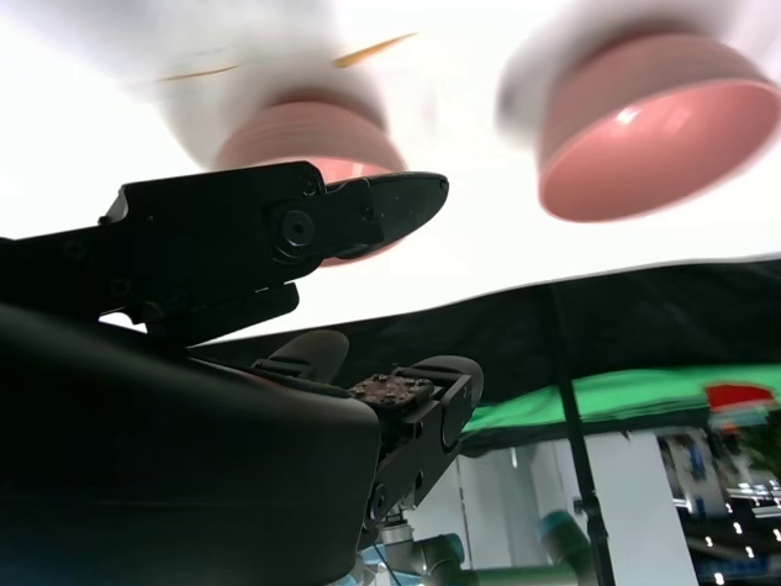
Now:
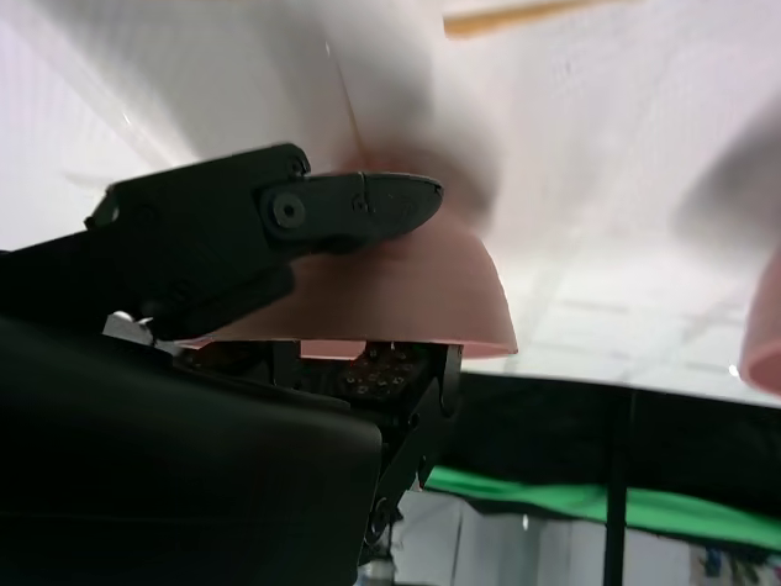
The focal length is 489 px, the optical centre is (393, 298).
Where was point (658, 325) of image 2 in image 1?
[530, 219]
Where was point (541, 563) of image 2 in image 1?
[536, 493]
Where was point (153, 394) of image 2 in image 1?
on the gripper
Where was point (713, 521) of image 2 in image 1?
[643, 386]
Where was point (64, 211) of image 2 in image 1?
hidden
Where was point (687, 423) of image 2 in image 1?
[605, 316]
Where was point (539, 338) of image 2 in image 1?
[458, 257]
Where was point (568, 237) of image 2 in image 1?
[442, 165]
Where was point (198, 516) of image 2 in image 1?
on the gripper
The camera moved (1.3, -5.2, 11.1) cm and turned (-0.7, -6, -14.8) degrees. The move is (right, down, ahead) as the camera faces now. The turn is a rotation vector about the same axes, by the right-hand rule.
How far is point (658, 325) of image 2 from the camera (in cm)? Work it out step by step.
Same point in image 1: (530, 219)
Lens distortion: small
With the camera's turn undone = (530, 219) rotated by (0.7, 6, 14.8) degrees = (604, 256)
Shift in y = 256 - 325 = -69 px
Pixels from centre = 256 - 298 = -42 px
Depth = (focal length × move down - pixels from centre × move ahead) / shift = (489 × (-5.2) - (-42) × 11.1) / (-69) = (-2542.8 - (-466.2)) / (-69) = -2076.6 / (-69) = 30.1 cm
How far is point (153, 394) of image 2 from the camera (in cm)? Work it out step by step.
Same point in image 1: it moves with the camera, so can't triangulate
Depth by eye ≈ 6.0 cm
